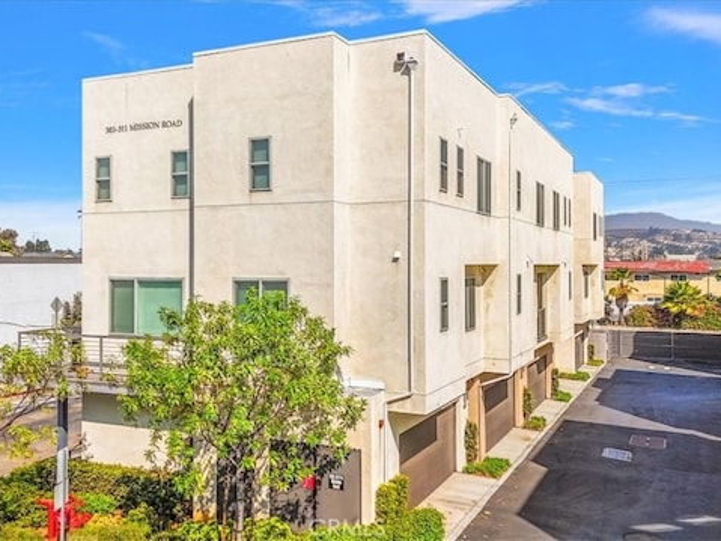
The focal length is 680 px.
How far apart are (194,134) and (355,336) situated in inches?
246

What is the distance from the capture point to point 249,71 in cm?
1562

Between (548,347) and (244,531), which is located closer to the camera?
(244,531)

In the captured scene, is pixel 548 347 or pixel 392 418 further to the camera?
pixel 548 347

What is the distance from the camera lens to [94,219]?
59.9ft

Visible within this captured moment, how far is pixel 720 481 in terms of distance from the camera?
65.5 ft

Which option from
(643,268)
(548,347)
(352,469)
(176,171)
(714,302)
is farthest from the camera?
(643,268)

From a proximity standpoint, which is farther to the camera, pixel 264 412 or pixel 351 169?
pixel 351 169

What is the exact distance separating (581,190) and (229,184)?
24.9 metres

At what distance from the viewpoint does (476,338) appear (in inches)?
759

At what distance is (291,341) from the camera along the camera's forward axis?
1226 cm

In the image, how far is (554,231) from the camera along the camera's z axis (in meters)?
27.6

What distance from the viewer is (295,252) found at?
50.0 feet

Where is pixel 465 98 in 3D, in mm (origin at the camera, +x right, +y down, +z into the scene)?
(2766, -4515, 17865)

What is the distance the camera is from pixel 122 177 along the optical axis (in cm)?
1790

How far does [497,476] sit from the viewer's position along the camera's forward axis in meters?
19.8

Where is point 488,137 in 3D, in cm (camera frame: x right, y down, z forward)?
(374, -388, 1988)

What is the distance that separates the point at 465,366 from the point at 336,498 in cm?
528

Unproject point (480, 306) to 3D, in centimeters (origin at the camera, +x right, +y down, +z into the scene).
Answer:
(355, 107, 2008)

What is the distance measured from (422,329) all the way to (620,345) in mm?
37553

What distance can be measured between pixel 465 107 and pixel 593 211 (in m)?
21.4

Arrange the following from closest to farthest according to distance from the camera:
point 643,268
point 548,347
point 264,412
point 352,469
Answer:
1. point 264,412
2. point 352,469
3. point 548,347
4. point 643,268

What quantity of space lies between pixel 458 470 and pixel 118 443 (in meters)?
9.74
